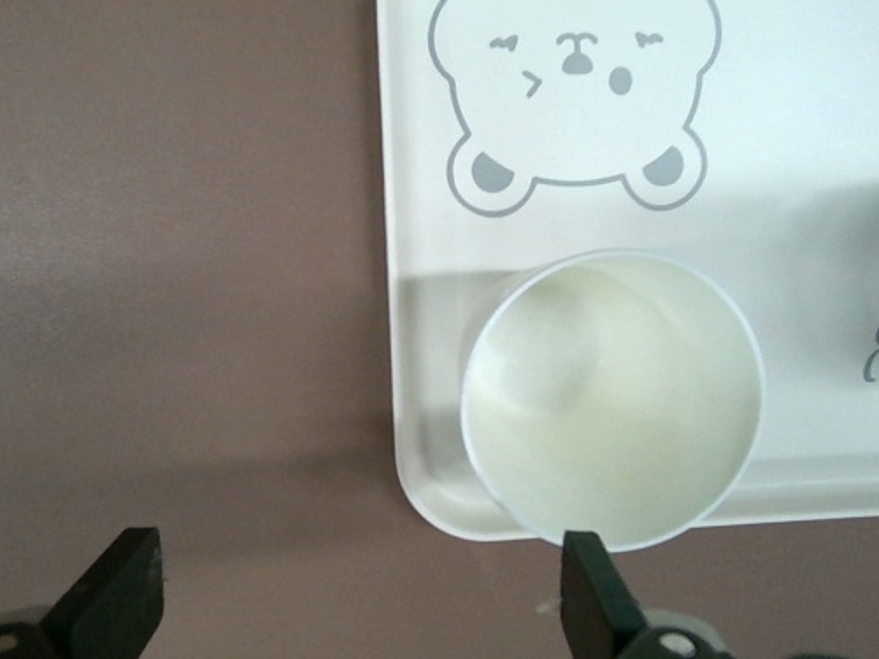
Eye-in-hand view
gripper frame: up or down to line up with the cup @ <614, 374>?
Go up.

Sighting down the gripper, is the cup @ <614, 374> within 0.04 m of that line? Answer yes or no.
no

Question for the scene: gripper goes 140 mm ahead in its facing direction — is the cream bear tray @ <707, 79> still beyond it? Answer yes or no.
no

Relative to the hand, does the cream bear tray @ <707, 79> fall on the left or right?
Right, no doubt.

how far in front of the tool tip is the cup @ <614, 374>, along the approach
Looks like 8.9 cm.

